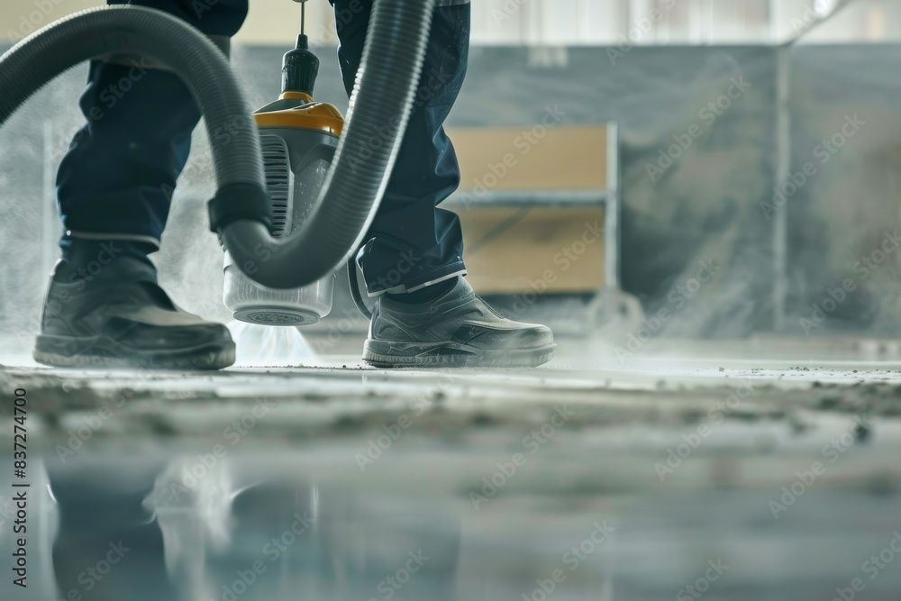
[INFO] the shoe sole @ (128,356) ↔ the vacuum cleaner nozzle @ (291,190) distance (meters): 0.39
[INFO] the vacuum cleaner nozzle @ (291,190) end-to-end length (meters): 0.47
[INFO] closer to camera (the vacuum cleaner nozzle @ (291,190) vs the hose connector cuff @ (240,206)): hose connector cuff
